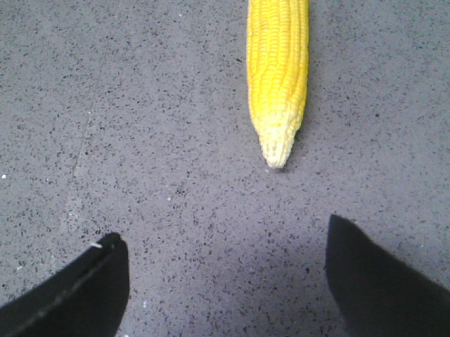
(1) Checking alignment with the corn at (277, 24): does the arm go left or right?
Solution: Right.
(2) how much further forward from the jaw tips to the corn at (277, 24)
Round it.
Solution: Approximately 19 centimetres.
